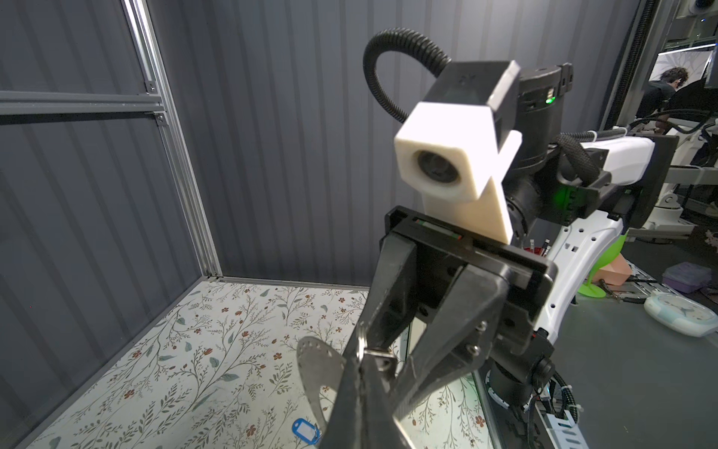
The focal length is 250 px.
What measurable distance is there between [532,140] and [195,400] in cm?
59.1

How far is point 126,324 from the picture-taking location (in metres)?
0.57

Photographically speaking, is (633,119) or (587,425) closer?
(587,425)

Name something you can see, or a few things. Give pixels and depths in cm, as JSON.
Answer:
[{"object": "blue white-labelled tag", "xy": [306, 429], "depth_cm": 39.6}]

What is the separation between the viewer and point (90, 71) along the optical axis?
1.559ft

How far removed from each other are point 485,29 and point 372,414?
25.27 inches

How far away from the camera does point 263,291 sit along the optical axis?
0.69m

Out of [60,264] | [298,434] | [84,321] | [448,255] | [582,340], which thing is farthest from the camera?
[582,340]

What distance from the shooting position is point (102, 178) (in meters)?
0.51

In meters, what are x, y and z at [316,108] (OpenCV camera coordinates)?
(-0.099, -0.253, 0.588)

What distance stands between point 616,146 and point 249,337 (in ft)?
2.21

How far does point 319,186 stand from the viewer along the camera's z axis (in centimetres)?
66.1

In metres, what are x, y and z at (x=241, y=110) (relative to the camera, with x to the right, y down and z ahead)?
(-0.285, -0.259, 0.611)

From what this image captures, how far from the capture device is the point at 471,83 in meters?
0.09

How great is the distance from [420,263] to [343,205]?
1.730 ft

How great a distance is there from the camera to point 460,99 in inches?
3.56

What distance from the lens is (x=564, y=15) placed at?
47.7 centimetres

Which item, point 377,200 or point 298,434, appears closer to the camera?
point 298,434
